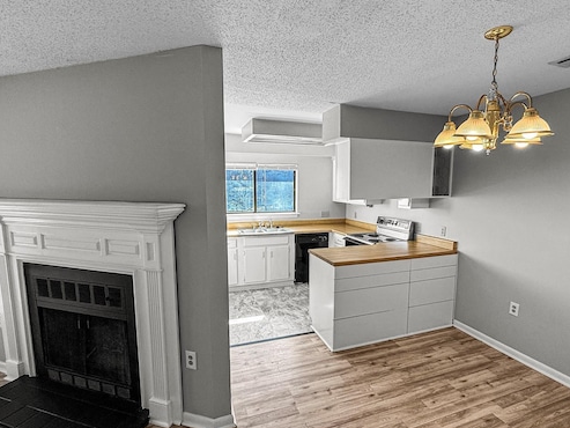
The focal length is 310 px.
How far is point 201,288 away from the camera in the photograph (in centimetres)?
207

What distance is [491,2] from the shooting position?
4.41 feet

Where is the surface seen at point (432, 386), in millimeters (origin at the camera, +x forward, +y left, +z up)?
(2524, -1272, -1483)

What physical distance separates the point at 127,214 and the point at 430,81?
2423mm

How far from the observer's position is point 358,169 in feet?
10.7

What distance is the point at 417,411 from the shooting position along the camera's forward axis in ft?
7.40

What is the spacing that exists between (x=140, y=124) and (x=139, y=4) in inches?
31.4

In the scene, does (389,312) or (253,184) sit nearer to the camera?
(389,312)

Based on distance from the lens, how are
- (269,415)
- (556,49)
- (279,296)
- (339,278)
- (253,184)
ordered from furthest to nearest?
1. (253,184)
2. (279,296)
3. (339,278)
4. (269,415)
5. (556,49)

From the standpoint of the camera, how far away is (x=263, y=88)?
8.85 ft

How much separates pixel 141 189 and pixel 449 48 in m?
2.14

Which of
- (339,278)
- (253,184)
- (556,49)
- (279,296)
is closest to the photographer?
(556,49)

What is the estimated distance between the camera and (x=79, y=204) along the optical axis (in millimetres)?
2131

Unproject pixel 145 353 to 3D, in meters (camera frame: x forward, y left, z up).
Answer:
(2.21, 0.98, -0.99)

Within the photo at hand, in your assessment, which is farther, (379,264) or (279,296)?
(279,296)

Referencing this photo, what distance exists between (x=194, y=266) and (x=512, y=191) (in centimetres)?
303

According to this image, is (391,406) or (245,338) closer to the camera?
(391,406)

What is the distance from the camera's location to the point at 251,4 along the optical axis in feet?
4.72

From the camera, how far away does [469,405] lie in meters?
2.29

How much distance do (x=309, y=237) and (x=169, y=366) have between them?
3440 millimetres

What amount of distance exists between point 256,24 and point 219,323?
180 cm

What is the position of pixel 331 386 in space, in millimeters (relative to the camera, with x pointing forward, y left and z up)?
(2575, -402, -1482)

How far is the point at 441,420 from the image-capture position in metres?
2.15
